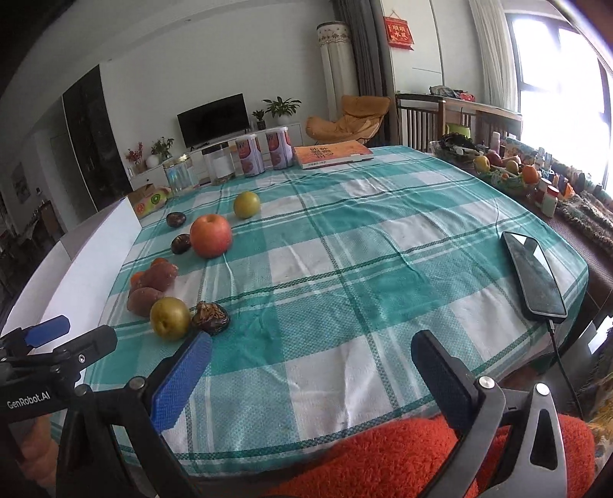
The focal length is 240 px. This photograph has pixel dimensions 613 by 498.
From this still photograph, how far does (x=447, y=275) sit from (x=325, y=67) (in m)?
2.96

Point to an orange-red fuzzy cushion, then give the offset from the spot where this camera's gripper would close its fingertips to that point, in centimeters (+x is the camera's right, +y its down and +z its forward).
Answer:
(402, 456), offset (5.5, 8.0, -3.1)

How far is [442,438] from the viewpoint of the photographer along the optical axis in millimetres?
102

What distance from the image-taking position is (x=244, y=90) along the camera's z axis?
220.1 cm

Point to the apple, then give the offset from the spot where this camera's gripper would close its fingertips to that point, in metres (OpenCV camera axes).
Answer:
(211, 235), offset (-0.141, -0.077, 0.185)

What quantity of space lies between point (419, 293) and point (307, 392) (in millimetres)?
153

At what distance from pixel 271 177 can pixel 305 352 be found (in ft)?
1.65

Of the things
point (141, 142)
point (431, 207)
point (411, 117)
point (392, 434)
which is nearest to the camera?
point (392, 434)

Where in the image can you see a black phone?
(534, 277)

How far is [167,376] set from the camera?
2.63 inches

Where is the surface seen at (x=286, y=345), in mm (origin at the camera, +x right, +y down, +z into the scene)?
(-21, 76, 211)

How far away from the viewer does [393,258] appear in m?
0.28

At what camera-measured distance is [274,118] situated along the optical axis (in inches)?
97.04

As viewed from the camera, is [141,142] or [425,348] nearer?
[425,348]

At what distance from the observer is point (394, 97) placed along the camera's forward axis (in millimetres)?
1850

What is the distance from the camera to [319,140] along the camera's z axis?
6.019 feet

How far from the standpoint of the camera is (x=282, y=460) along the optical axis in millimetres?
131

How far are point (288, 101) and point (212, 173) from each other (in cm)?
248.5

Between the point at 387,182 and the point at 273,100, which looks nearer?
the point at 387,182

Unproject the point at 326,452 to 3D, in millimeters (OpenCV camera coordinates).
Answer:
(12, 140, 133)
